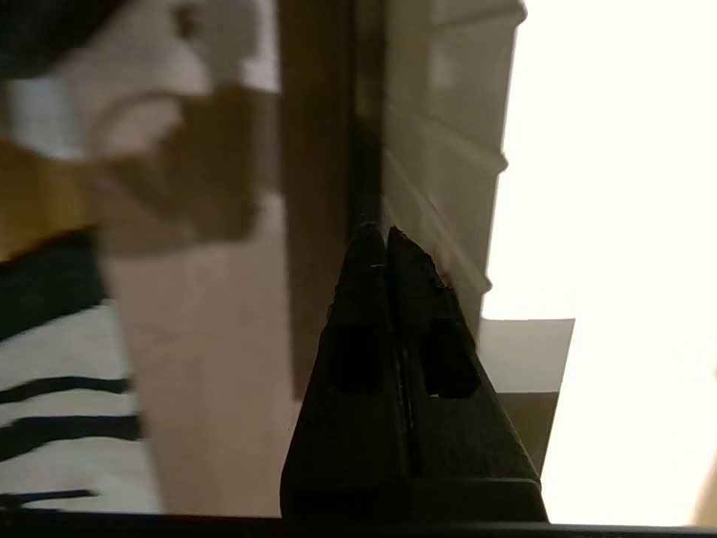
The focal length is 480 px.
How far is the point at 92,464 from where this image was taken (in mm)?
591

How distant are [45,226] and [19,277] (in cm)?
6.8

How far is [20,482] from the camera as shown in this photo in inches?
23.25

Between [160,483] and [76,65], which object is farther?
[160,483]

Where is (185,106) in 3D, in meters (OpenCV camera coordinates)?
(-0.160, -0.150, 0.442)

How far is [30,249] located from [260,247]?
9.14 inches

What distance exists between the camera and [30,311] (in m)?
0.502

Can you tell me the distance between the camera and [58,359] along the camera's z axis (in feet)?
1.735

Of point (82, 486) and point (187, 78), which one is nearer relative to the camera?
point (187, 78)

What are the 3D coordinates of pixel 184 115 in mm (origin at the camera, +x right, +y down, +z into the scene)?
(-162, -143, 445)

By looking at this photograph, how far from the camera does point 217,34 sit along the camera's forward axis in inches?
16.67

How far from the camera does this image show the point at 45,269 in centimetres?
48.6

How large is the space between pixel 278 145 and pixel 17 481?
1.768ft

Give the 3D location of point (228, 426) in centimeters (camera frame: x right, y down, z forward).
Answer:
(-16.1, 19.5, 59.3)

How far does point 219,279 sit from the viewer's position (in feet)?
1.684

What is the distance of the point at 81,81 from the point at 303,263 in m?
0.268

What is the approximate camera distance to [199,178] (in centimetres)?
46.9

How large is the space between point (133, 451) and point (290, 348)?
0.802ft

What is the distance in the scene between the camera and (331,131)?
1.535 ft

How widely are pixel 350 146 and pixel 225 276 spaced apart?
0.622 feet
